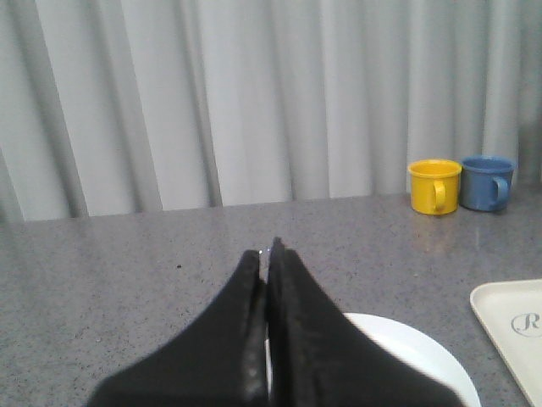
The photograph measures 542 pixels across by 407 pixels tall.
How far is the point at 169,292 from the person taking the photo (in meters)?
0.524

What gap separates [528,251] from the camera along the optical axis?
519 mm

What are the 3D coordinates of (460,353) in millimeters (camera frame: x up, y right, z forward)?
(-151, 169, 377)

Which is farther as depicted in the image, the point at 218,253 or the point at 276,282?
the point at 218,253

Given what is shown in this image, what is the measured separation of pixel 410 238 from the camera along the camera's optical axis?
58.5cm

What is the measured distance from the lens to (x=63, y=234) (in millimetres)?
743

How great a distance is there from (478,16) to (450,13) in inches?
1.70

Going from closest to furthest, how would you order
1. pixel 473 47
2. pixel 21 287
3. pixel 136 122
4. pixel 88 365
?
pixel 88 365 → pixel 21 287 → pixel 473 47 → pixel 136 122

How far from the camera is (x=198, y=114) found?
0.738 meters

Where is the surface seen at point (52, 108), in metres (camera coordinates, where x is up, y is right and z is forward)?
(0.136, -0.395, 0.753)

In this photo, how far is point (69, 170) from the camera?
78.6 centimetres

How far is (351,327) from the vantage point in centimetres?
7.9

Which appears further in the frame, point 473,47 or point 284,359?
point 473,47

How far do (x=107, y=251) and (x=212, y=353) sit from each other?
25.34 inches

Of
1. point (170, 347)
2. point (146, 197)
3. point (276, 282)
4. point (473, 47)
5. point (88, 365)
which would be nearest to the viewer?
point (170, 347)

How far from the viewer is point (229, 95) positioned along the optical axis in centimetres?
70.0

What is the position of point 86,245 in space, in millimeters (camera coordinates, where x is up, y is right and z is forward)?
(-100, -305, 688)

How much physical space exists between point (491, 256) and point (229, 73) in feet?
1.537

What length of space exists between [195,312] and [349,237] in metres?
0.248

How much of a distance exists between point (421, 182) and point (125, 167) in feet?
1.695

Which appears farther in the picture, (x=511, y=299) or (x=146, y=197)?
(x=146, y=197)

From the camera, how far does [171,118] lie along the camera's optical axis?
0.726 m

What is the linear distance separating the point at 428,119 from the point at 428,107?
0.064ft
